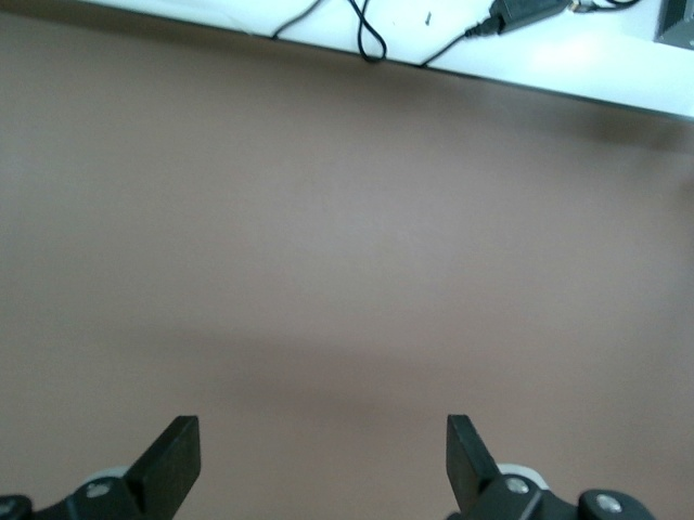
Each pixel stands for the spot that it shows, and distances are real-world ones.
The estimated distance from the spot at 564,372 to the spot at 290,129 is 554 millimetres.
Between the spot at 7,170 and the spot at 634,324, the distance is 967 millimetres.
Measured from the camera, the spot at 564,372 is 639 millimetres away.
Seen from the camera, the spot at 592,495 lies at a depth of 99 millimetres.
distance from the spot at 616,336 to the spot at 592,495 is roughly 649 millimetres
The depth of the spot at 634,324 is 642 millimetres.
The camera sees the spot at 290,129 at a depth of 621 millimetres.
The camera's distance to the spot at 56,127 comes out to 609 millimetres.
